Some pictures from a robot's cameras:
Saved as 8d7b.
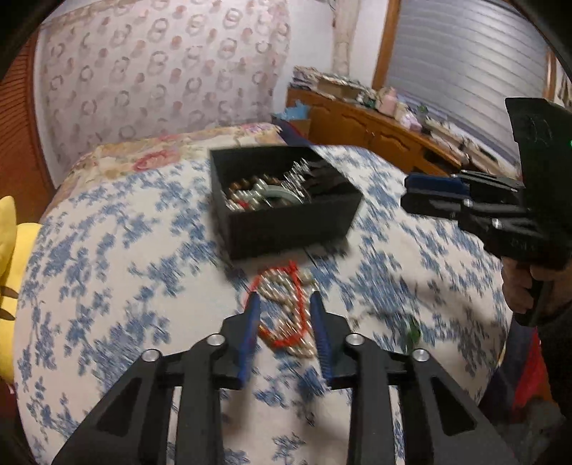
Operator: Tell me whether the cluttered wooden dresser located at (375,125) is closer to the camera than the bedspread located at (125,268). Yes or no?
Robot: no
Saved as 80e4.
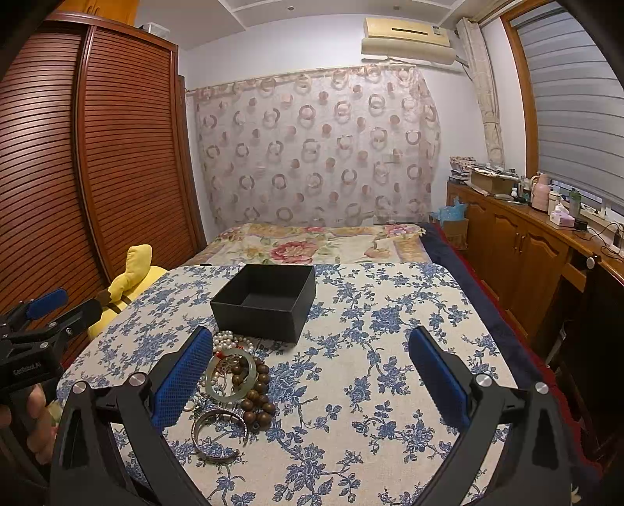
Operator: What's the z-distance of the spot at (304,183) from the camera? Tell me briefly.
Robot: Measured from the camera, the spot at (304,183) is 84.5in away.
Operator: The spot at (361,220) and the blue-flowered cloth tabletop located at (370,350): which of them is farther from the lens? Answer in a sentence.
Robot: Looking at the spot at (361,220) and the blue-flowered cloth tabletop located at (370,350), the one further back is the spot at (361,220).
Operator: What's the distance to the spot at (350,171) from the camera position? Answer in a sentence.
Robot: The camera sees the spot at (350,171) at a depth of 81.1in.
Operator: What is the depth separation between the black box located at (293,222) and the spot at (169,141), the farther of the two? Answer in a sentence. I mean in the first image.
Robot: How much farther the spot at (169,141) is than the black box located at (293,222) from the camera: 33.7in.
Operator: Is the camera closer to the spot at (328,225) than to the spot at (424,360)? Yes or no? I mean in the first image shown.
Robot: no
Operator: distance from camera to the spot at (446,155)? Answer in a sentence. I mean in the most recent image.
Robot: The estimated depth of the spot at (446,155) from the camera is 73.5in.
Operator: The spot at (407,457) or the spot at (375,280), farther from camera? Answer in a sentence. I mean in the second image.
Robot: Comparing the spot at (375,280) and the spot at (407,457), the more distant object is the spot at (375,280).
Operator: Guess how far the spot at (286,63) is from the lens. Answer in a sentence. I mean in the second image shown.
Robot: Relative to the camera, the spot at (286,63) sits at a depth of 64.8in.
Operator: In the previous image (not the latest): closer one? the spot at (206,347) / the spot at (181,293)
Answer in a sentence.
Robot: In the depth comparison of the spot at (206,347) and the spot at (181,293), the closer one is the spot at (206,347).
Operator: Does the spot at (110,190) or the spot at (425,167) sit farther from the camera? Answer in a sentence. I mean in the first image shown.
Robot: Of the spot at (110,190) and the spot at (425,167), the more distant from the viewpoint is the spot at (425,167).
